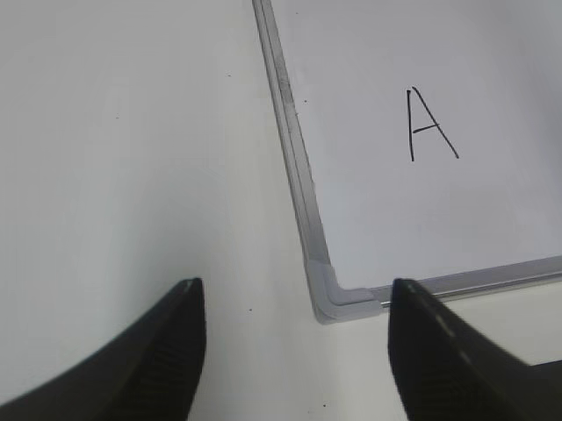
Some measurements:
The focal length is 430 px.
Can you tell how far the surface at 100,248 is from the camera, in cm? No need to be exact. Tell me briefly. The surface at 100,248 is at a depth of 36 centimeters.
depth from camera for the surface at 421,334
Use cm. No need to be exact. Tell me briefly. Looking through the camera, the surface at 421,334 is about 9 centimeters away.
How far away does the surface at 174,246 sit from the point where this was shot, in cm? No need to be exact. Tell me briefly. The surface at 174,246 is at a depth of 36 centimeters.
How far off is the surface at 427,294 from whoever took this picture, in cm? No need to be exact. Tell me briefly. From the viewpoint of this photo, the surface at 427,294 is 10 centimeters away.
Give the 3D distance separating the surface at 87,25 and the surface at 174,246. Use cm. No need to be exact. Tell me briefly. The distance separating the surface at 87,25 and the surface at 174,246 is roughly 29 centimeters.
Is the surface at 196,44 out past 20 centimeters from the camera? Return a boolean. true
